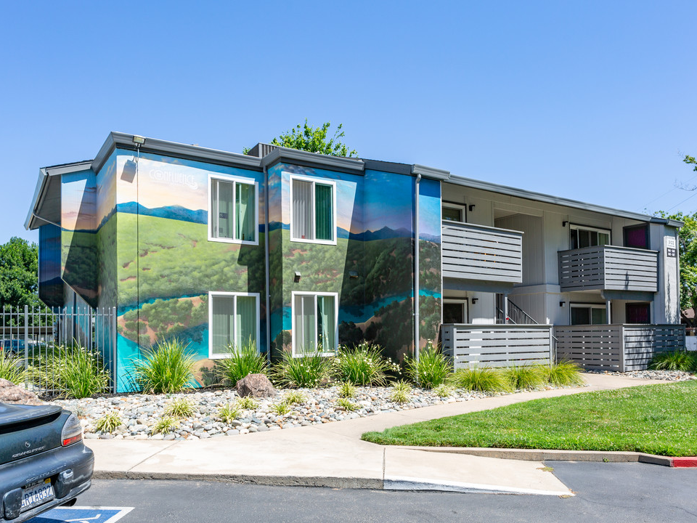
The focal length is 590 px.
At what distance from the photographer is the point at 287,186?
50.0ft

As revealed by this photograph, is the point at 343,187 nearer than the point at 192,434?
No

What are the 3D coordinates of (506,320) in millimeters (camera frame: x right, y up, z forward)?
(5004, -1875, 18727)

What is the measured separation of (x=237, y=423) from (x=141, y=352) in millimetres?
4539

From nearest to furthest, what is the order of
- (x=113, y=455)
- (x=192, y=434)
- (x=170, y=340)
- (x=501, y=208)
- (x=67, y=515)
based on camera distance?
(x=67, y=515) → (x=113, y=455) → (x=192, y=434) → (x=170, y=340) → (x=501, y=208)

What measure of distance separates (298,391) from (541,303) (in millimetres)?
11615

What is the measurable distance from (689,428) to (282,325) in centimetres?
900

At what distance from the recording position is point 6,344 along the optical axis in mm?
31074

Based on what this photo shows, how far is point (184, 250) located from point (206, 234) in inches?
27.1

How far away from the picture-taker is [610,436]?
29.4 feet

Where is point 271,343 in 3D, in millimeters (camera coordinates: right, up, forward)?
(-1999, -2112, 15351)

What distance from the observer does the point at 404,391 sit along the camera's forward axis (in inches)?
511

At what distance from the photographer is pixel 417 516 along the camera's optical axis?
19.0ft

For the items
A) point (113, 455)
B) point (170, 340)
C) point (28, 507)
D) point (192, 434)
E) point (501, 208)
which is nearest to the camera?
point (28, 507)

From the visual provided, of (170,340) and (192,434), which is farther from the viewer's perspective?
(170,340)

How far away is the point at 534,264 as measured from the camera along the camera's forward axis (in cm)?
2160

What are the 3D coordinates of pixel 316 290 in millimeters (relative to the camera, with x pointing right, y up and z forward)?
(-824, -768, 15494)

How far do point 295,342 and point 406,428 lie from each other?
5.87 meters

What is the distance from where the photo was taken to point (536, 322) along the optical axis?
21.1m

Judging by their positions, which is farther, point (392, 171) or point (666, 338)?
point (666, 338)

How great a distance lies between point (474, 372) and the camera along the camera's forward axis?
48.0ft

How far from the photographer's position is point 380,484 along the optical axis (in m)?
6.84

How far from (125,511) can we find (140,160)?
9.88 meters
